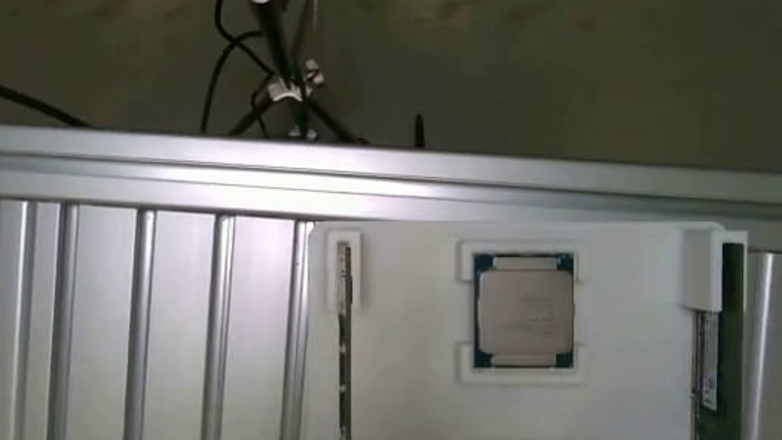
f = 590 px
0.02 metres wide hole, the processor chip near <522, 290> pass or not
no
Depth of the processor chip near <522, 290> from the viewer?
10.4 inches
